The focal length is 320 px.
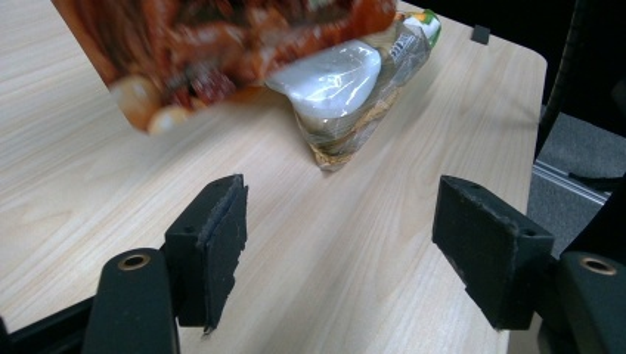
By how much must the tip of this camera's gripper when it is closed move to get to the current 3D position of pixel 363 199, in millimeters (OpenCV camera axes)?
(24, 8, 100)

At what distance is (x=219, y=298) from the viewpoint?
7.8 cm

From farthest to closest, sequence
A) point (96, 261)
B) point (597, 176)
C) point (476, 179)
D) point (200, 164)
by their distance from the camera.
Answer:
point (597, 176)
point (476, 179)
point (200, 164)
point (96, 261)

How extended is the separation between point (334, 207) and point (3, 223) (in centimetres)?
18.2

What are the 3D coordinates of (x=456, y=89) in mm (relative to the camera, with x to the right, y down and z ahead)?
(142, -87, 315)

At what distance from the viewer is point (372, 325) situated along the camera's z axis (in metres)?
0.164

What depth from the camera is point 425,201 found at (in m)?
0.220

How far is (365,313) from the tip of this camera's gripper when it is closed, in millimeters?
85

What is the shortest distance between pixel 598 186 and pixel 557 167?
13.7cm

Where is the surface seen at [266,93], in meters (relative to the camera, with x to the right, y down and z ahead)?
(-0.039, -0.070, 0.269)

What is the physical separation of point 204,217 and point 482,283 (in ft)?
0.234

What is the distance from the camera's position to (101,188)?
191 millimetres

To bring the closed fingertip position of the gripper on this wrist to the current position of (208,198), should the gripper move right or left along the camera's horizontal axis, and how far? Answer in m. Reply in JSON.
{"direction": "left", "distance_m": 0.038}

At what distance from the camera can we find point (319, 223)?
197 mm

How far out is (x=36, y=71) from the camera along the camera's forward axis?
0.809ft

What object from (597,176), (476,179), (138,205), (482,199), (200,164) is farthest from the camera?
(597,176)

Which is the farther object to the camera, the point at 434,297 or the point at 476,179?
the point at 476,179

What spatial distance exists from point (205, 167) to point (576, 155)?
1554mm

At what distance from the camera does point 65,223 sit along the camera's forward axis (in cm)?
17.4

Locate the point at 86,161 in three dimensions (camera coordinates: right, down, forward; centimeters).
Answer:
(-14.4, -1.0, 20.2)

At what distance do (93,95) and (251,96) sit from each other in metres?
0.117

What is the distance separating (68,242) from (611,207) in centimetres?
48.6

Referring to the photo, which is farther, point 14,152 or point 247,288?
point 14,152

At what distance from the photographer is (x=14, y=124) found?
212mm

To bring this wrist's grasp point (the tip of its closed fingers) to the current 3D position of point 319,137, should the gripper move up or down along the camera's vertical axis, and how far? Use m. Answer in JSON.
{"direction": "up", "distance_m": 0.034}

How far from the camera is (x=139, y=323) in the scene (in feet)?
0.165

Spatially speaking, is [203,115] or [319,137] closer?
[319,137]
